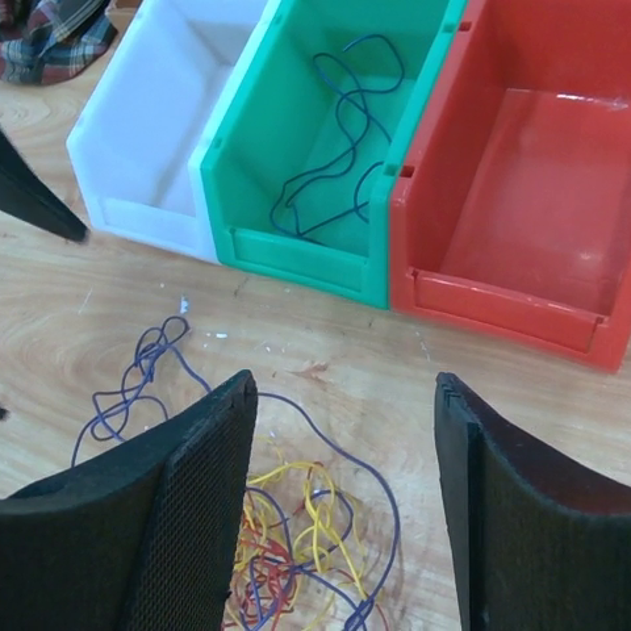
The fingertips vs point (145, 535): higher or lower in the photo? higher
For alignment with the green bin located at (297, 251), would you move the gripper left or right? left
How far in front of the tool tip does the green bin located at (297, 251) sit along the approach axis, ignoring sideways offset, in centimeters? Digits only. 15.6
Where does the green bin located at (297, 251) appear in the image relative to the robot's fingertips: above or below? above
